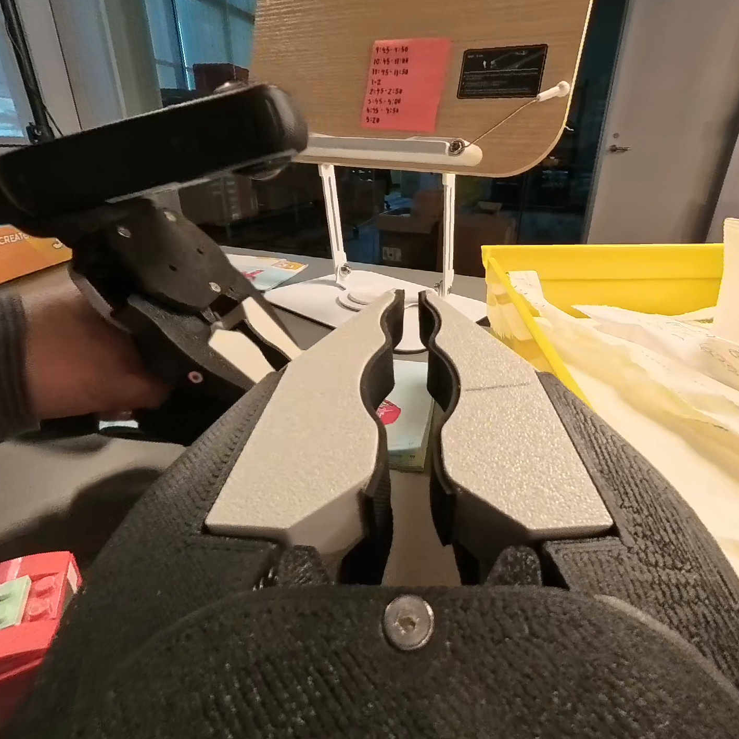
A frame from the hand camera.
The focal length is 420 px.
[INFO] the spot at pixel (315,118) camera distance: 16.2 in
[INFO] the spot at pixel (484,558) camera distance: 2.9 in
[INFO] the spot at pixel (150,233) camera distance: 7.3 in
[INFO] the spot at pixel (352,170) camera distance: 164.6 in
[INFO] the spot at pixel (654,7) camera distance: 104.3 in
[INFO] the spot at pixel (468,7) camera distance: 12.5 in
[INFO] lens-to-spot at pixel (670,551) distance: 2.3 in
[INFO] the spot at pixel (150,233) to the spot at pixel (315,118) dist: 11.9 in
